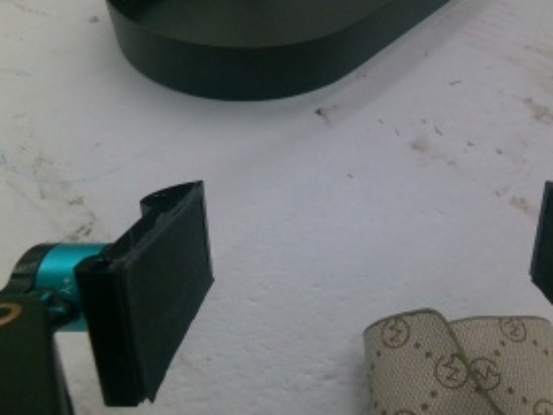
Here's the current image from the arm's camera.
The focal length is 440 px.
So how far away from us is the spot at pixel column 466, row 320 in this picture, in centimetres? I'd estimate 12 centimetres.
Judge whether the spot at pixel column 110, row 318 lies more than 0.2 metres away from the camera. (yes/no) no
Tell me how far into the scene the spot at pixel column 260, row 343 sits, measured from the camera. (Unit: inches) Its depth is about 6 inches.
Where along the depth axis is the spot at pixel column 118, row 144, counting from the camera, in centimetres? Looks like 21 centimetres.
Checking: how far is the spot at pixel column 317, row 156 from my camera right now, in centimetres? Approximately 20 centimetres.
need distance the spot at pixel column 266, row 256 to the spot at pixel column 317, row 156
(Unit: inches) About 2 inches apart.
